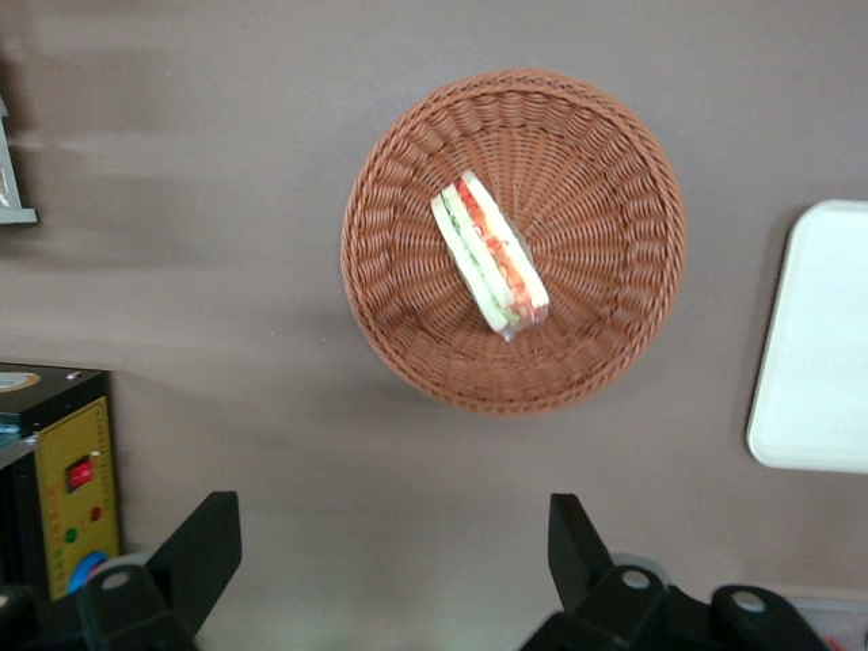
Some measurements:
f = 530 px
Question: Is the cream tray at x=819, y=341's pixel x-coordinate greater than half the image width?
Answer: yes

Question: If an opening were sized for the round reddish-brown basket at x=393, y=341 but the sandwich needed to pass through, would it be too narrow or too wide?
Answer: too wide

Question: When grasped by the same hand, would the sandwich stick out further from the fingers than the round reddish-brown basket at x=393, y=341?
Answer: no

